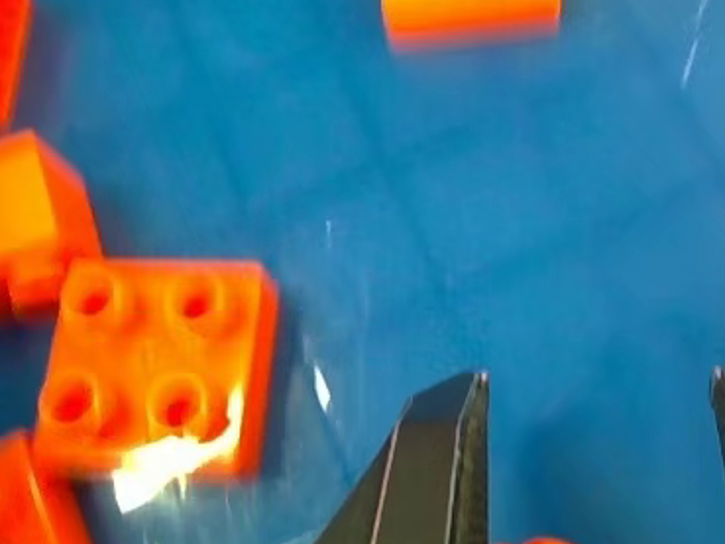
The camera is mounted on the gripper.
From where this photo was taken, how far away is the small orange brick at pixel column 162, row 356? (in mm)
120 millimeters
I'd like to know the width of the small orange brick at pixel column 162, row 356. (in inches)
1.3 inches
